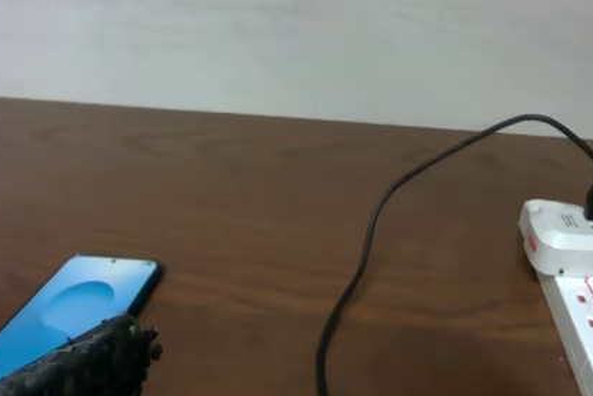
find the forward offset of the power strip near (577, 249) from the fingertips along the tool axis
19.9 cm
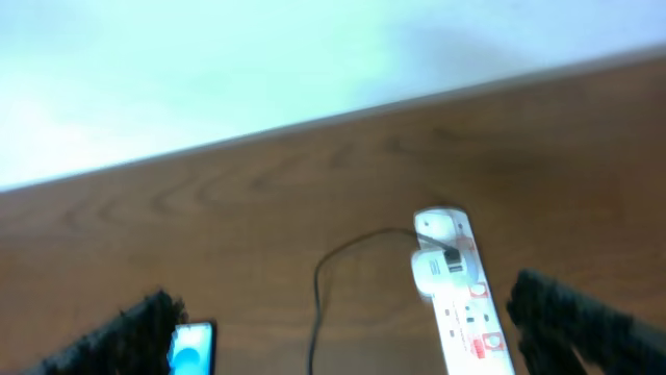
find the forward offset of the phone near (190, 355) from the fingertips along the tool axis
24.2 cm
